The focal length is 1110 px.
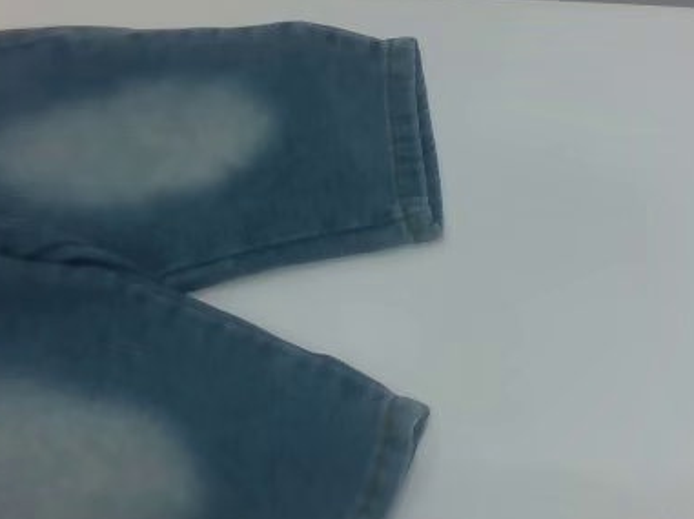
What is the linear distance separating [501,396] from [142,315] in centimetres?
18.1

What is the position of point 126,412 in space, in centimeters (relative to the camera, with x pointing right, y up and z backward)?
(-10.2, -7.1, -51.3)

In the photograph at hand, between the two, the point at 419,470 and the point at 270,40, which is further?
the point at 270,40

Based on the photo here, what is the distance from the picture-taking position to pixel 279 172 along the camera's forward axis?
0.64 metres

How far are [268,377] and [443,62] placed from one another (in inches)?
10.97

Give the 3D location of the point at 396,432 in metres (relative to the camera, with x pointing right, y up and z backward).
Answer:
(0.022, -0.079, -0.501)

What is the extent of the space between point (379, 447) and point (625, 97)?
0.30m

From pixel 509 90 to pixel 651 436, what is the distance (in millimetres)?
263

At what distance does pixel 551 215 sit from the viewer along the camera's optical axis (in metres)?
0.61

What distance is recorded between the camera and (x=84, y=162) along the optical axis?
656 millimetres

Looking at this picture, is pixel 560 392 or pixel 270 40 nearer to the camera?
pixel 560 392

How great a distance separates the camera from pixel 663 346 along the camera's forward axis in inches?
21.37

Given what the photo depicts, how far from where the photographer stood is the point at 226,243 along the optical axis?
0.60 m

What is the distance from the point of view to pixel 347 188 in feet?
2.06

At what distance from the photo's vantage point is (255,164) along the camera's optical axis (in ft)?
2.12

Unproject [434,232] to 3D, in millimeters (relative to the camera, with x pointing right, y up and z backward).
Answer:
(48, 15, -602)

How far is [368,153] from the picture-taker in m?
0.65

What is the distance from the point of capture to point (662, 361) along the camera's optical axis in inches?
21.13

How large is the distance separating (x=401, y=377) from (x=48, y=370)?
0.17 metres

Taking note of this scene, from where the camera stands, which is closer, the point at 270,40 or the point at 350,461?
the point at 350,461

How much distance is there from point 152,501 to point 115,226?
190 mm
